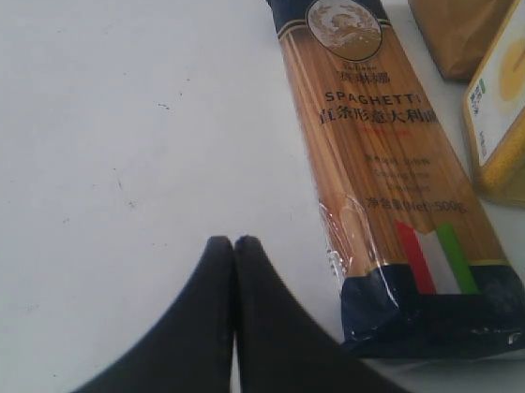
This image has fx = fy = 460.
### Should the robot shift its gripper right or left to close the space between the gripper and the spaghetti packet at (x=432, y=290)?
Right.

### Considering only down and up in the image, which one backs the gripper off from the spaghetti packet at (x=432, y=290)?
Up.

